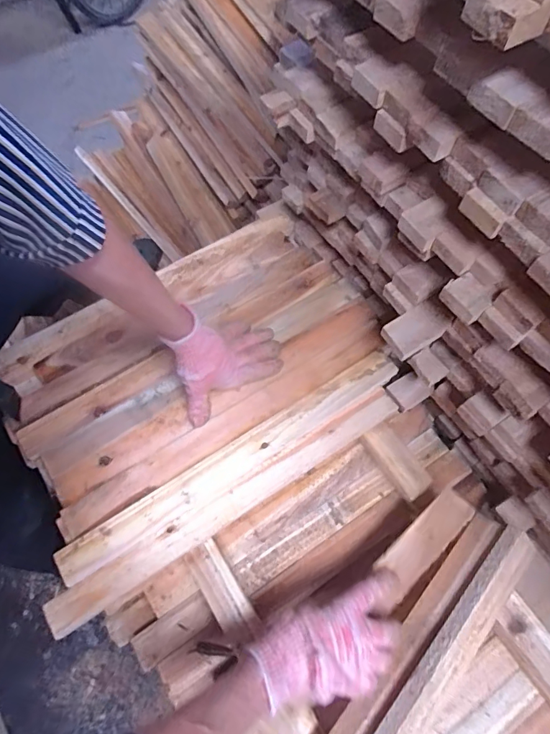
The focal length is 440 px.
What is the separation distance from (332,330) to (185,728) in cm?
48.5

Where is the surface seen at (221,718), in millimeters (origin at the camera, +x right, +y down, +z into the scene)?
(-45, 295, 360)

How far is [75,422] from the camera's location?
0.585m

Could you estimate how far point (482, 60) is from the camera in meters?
0.335

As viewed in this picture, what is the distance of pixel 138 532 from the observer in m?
0.524

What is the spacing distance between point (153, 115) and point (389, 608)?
1.246 metres

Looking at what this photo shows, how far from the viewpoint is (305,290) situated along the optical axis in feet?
2.230

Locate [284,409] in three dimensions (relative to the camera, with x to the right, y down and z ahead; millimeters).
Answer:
(13, 58, 586)

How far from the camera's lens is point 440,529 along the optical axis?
1.708 ft

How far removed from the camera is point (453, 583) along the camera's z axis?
0.510m

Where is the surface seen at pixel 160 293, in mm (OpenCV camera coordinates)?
(-122, -78, 470)

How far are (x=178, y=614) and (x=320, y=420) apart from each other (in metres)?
0.307

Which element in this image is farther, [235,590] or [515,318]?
[235,590]

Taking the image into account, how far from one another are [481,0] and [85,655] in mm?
1347

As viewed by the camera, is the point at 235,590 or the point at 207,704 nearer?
the point at 207,704

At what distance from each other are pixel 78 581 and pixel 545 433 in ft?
1.863

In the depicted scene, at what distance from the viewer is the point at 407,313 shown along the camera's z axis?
0.511 metres

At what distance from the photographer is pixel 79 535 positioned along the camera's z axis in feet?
1.714

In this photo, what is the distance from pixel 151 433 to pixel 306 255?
14.36 inches

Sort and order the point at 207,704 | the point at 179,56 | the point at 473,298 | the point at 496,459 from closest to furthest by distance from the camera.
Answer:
the point at 207,704
the point at 473,298
the point at 496,459
the point at 179,56

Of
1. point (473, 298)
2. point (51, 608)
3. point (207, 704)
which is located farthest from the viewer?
point (51, 608)

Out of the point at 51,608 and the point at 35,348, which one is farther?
the point at 35,348

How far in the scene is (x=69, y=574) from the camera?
504 millimetres
